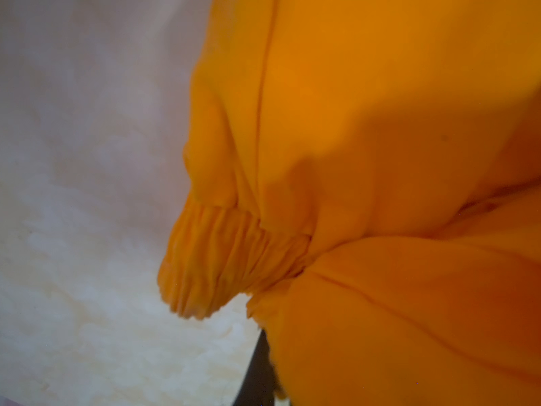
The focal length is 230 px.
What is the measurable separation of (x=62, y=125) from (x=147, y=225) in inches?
1.82

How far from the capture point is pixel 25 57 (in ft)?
0.256

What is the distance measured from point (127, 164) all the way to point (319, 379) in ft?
0.312

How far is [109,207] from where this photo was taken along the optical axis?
10.5 cm

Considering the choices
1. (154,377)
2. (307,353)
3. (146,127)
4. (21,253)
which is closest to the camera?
(307,353)

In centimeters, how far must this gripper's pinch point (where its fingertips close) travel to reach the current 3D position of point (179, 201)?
6.7

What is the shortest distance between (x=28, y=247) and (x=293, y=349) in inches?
5.90

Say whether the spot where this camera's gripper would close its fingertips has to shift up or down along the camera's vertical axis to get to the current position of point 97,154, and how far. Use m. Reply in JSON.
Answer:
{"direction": "up", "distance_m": 0.068}

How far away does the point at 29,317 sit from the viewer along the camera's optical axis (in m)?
0.165

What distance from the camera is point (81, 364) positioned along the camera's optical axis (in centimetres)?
19.4

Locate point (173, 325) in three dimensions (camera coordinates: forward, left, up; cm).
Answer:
(14.9, 6.1, -7.3)

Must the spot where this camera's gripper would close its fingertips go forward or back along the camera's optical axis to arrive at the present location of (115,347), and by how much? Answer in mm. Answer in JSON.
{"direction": "forward", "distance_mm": 79}

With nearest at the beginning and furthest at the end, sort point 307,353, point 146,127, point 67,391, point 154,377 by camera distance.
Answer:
point 307,353, point 146,127, point 154,377, point 67,391

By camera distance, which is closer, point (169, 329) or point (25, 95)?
point (25, 95)

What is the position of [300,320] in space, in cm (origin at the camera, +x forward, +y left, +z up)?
(6.2, -0.8, -3.0)

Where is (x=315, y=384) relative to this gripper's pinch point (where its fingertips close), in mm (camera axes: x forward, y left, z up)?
(-40, -7, 10)

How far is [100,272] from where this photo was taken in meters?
0.130

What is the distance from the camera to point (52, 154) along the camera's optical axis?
0.312ft

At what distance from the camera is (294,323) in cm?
6.3

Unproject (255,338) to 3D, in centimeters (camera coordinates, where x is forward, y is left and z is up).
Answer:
(14.4, 0.9, -8.0)

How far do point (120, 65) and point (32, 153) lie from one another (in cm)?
5.7

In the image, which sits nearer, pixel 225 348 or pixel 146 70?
pixel 146 70

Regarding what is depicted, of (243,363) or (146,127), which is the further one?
(243,363)

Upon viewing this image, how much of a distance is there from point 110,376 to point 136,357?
0.052 metres

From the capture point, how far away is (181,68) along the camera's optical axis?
7.3 centimetres

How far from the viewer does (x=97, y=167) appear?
0.314 ft

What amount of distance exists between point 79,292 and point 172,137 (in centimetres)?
12.1
